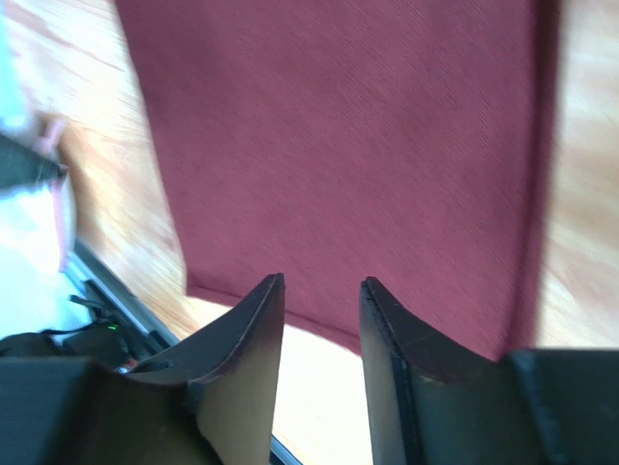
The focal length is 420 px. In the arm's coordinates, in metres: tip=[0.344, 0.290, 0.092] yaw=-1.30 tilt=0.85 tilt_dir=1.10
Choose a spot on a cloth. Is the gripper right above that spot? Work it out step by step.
Cloth: pixel (351, 113)
Spot straight below the gripper: (424, 226)
Error right in the image ≈ -0.044 m
Error up in the image ≈ 0.052 m
Image right, in the arm's axes = (cos(yaw), sin(yaw)) = (cos(-1.30), sin(-1.30)) = (0.267, -0.964)
Image up, in the arm's axes = (-sin(yaw), cos(yaw)) = (0.964, 0.267)
Move = error right × image right + error up × image up = -0.044 × (0.267, -0.964) + 0.052 × (0.964, 0.267) = (0.038, 0.056) m
Goal = tip + move = (0.344, 0.290) + (0.038, 0.056) = (0.382, 0.346) m
Length of the move = √(0.038² + 0.056²) = 0.068 m
Lined up (within 0.02 m)? 0.068 ≥ 0.02, so no
